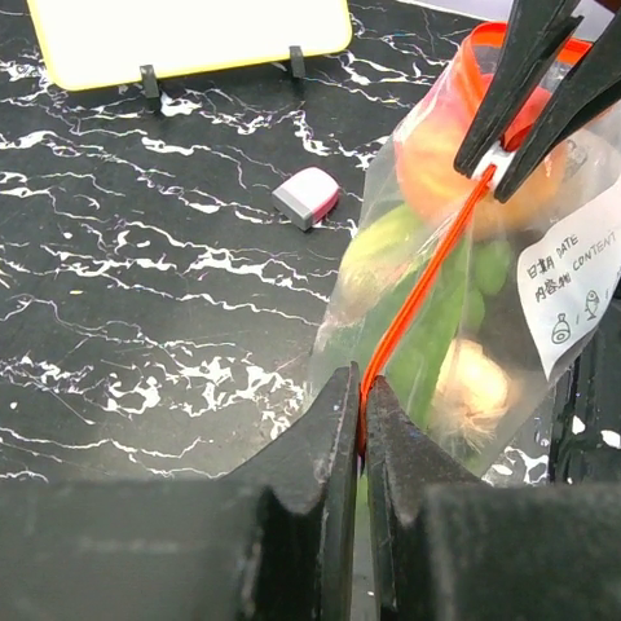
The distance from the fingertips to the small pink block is 38.0 cm.
